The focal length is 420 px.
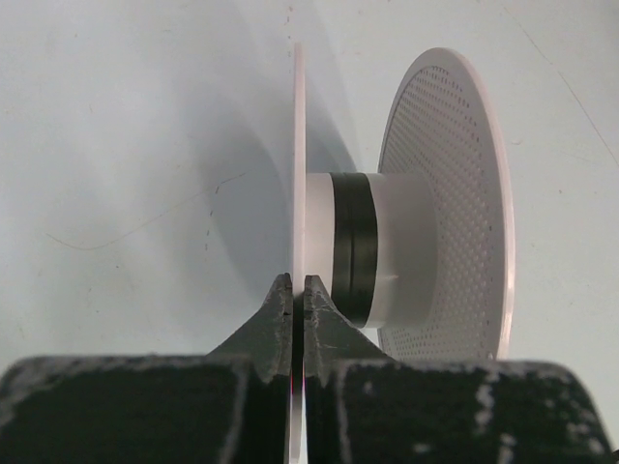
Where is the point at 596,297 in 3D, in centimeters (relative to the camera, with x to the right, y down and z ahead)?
(22.6, 5.1, 32.7)

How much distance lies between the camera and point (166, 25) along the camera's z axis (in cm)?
35.2

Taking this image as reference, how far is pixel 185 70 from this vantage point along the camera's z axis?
34.7 cm

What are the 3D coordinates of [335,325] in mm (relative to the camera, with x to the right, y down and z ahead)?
(6, 21, 96)

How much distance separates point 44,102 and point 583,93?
0.45m

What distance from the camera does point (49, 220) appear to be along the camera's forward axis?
0.33m

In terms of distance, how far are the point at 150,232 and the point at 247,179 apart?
0.09m

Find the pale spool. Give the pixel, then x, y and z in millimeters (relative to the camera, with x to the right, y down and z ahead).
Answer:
(409, 243), at (43, 5, 178)

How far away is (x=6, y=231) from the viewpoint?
32.8 centimetres

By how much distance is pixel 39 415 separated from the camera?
0.102ft

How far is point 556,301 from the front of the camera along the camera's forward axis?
32.6 centimetres

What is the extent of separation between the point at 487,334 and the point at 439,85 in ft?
0.34

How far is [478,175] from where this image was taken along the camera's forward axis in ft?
0.48

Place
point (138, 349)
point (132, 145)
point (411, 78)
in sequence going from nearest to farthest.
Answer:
point (411, 78) < point (138, 349) < point (132, 145)

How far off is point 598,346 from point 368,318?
24.3 centimetres

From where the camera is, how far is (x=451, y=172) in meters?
0.17

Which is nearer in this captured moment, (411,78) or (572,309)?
(411,78)

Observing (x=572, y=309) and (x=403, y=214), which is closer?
(x=403, y=214)
